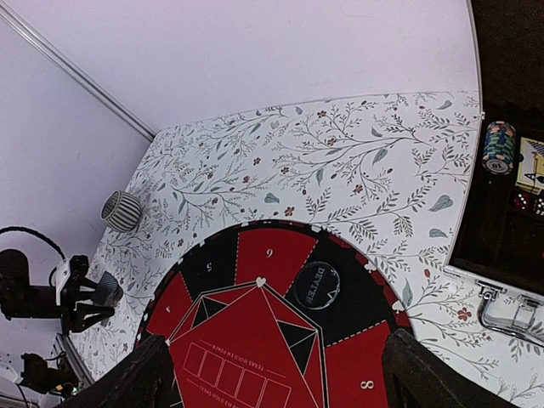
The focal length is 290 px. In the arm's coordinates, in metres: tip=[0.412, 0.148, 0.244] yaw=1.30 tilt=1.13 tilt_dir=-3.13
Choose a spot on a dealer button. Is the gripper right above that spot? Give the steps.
Dealer button: pixel (319, 285)
Spot straight below the gripper: (389, 361)
Error right in the picture ≈ -0.071 m
Error up in the picture ≈ 0.104 m
Picture right, in the arm's axes = (cos(yaw), sin(yaw)) = (cos(1.30), sin(1.30)) = (0.267, 0.964)
Picture up, in the arm's axes = (-sin(yaw), cos(yaw)) = (-0.964, 0.267)
Move = error right * picture right + error up * picture up = -0.071 * (0.267, 0.964) + 0.104 * (-0.964, 0.267) = (-0.119, -0.041) m
Goal = tip + move = (0.412, 0.148) + (-0.119, -0.041) = (0.293, 0.107) m
Distance to move = sqrt((-0.119)^2 + (-0.041)^2) = 0.126 m
Lined up (within 0.02 m)? 0.126 >= 0.02, so no
